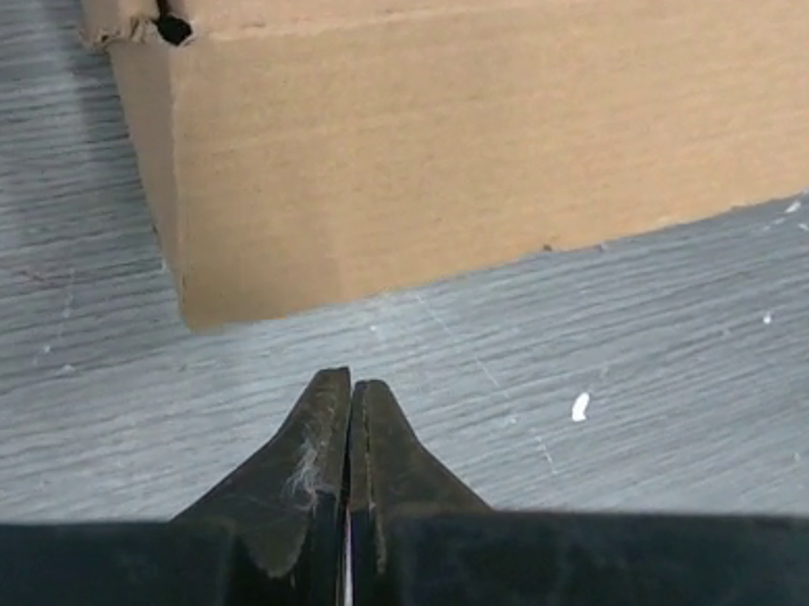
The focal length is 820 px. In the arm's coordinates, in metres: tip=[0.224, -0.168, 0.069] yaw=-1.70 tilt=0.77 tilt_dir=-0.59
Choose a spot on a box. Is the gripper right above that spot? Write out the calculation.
Box: pixel (507, 25)
Spot straight below the gripper: (248, 313)
Gap right in the picture ~ 0.028 m
Gap up in the picture ~ 0.064 m
Picture right, in the arm's axes = (cos(yaw), sin(yaw)) = (cos(-1.70), sin(-1.70)) = (-0.129, -0.992)
Picture up, in the arm's axes = (-sin(yaw), cos(yaw)) = (0.992, -0.129)
Move = gap right * picture right + gap up * picture up = 0.028 * (-0.129, -0.992) + 0.064 * (0.992, -0.129) = (0.060, -0.036) m
Target = tip + move = (0.224, -0.168) + (0.060, -0.036) = (0.284, -0.204) m
Length of the move = sqrt(0.060**2 + (-0.036)**2) = 0.070 m
Lined up (within 0.02 m)? 0.070 >= 0.02, so no
